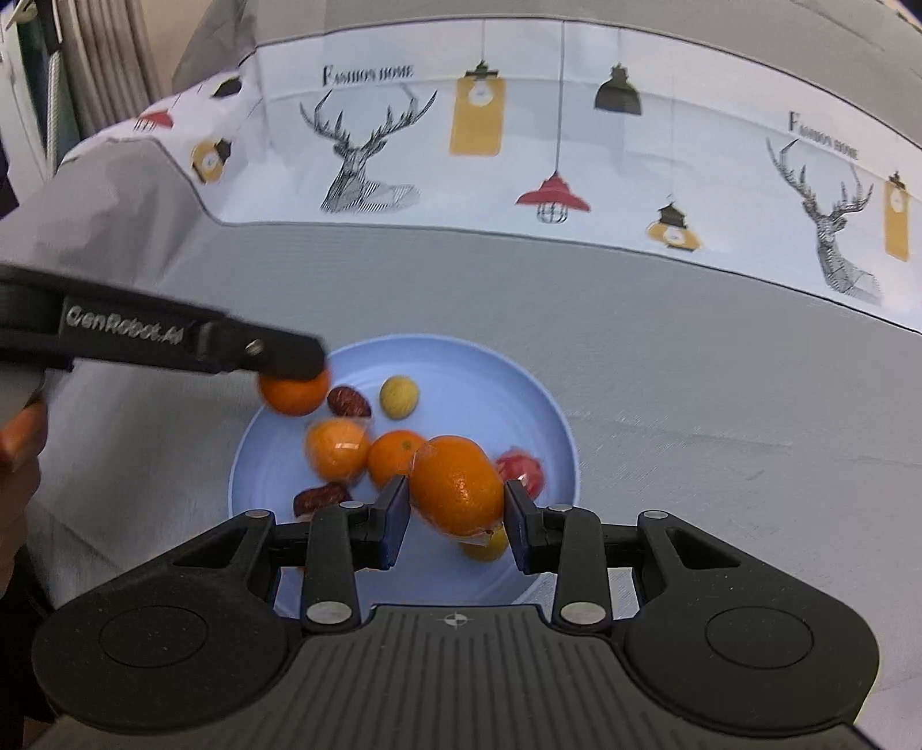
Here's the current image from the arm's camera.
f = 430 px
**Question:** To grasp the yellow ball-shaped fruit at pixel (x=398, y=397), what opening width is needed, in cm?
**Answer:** 2.6cm.

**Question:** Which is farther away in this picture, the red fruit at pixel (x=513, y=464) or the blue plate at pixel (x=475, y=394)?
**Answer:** The blue plate.

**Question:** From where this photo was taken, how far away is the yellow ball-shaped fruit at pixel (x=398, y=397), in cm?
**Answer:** 27.3cm.

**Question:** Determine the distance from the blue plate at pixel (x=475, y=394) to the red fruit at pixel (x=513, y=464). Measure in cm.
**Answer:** 7.2cm.

